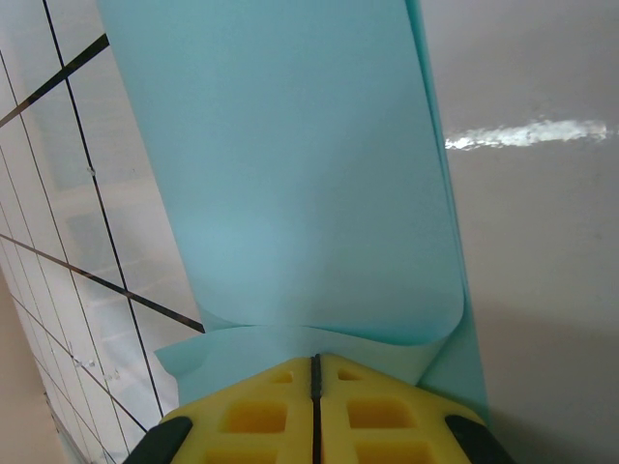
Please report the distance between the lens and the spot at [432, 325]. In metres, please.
0.068 metres
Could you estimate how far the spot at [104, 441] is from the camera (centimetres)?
35.1 centimetres
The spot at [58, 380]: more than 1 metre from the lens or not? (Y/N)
N
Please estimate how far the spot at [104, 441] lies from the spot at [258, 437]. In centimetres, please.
38.0 centimetres
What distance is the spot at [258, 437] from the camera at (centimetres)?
5.8 centimetres
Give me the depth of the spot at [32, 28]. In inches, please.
6.7 inches
